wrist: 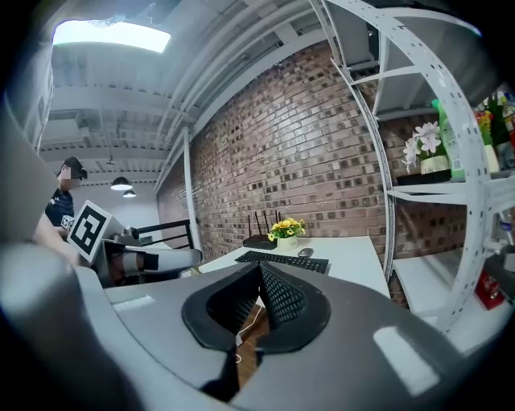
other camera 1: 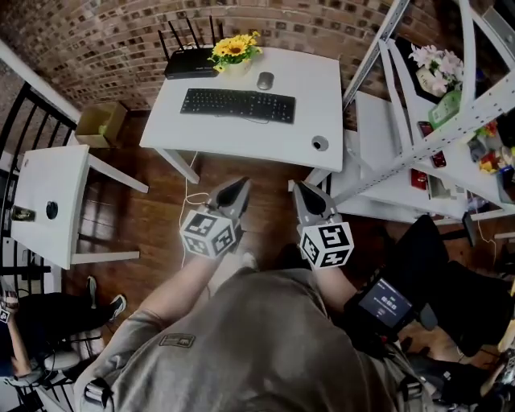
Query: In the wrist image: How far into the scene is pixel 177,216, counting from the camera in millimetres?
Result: 2559
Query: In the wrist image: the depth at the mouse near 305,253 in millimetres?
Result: 562
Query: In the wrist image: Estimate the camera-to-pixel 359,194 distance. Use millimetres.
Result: 592
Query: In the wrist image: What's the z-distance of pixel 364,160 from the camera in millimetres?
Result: 552
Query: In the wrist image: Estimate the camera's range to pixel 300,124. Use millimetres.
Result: 768
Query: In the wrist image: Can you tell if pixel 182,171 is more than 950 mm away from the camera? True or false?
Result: True
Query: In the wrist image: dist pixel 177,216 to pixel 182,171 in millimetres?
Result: 1093
